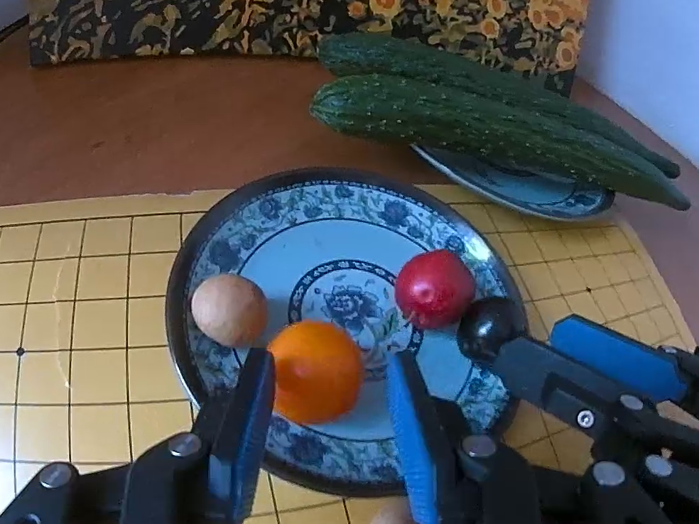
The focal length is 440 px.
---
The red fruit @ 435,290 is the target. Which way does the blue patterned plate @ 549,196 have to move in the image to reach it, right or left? left
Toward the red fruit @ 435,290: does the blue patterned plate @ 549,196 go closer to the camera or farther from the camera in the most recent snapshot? closer
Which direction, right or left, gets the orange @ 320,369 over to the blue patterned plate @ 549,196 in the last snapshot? right
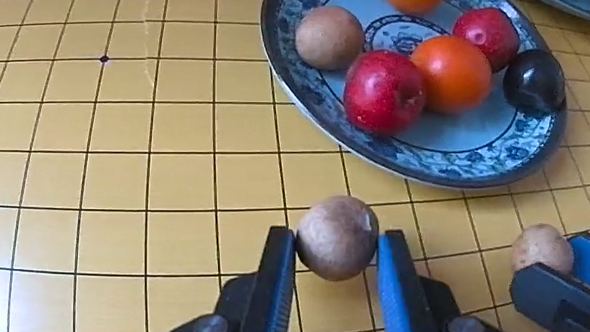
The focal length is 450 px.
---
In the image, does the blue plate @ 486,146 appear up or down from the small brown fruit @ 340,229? up
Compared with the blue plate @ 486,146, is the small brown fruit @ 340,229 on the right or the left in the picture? left
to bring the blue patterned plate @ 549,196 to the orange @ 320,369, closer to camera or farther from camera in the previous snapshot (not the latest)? closer
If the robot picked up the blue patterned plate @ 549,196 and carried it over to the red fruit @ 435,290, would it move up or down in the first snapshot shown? down
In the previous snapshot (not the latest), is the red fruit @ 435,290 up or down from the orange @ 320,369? up
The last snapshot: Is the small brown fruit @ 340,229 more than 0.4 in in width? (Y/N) Y.
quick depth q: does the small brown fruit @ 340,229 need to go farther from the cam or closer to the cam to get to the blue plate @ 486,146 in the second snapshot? farther
